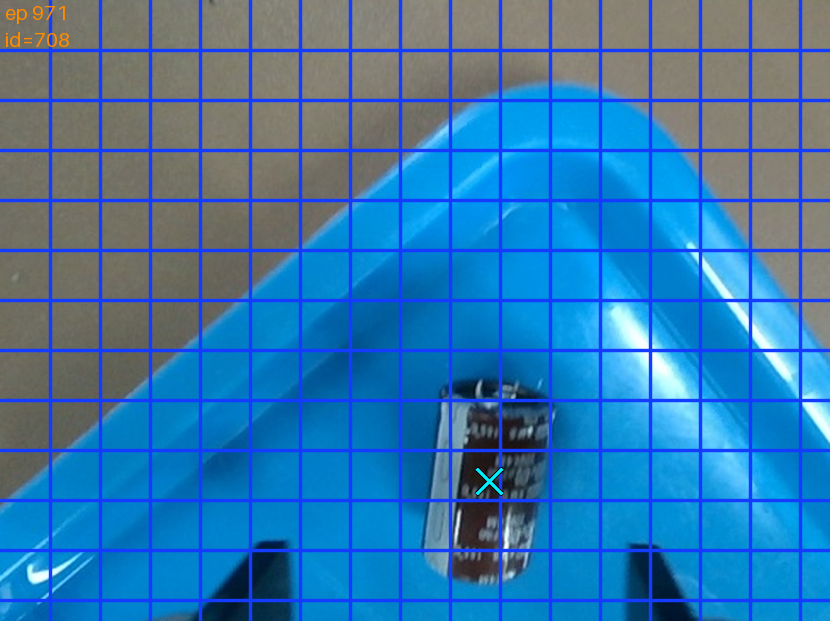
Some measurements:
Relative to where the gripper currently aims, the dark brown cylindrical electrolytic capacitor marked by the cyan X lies 0 inches right and 1 inch up.
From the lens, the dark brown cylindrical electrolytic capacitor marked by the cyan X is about 6 inches away.
